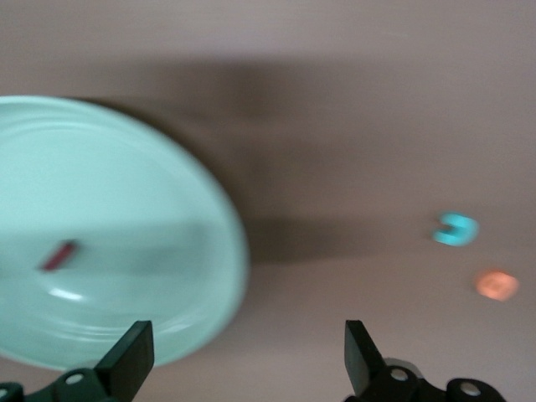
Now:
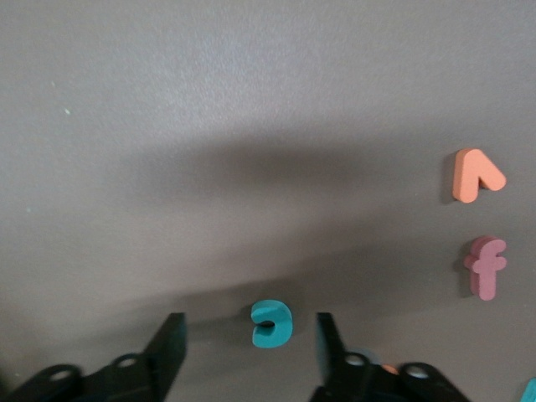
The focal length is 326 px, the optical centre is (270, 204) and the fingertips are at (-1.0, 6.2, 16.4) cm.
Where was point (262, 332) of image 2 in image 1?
[447, 232]
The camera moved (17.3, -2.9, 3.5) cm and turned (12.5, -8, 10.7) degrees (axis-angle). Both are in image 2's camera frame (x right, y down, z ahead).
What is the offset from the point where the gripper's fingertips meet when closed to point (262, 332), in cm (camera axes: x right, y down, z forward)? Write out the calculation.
Match in image 1: (447, 232)
Lens distortion: small
With the camera's turn undone = (447, 232) rotated by (-12.5, 8, -10.7) degrees = (528, 269)
Disparity in x = 528 - 262 = 266 px
Pixels from centre = 528 - 270 = 258 px
Depth = (focal length · move right - pixels from centre · move ahead) / disparity = (326 · 17.3 - 258 · 3.5) / 266 = (5639.8 - 903) / 266 = 4736.8 / 266 = 17.8 cm
Right of the camera = (x - centre x) · depth / focal length = (262 - 270) · 17.8 / 326 = -0.4 cm
Down from the camera = (y - centre y) · depth / focal length = (332 - 204) · 17.8 / 326 = 7.0 cm
Offset = (right, down, depth) - fingertips = (-0.4, 7.0, 17.8) - (-1.0, 6.2, 16.4) = (0.6, 0.8, 1.4) cm
Would the fingertips close on that exact spot? maybe
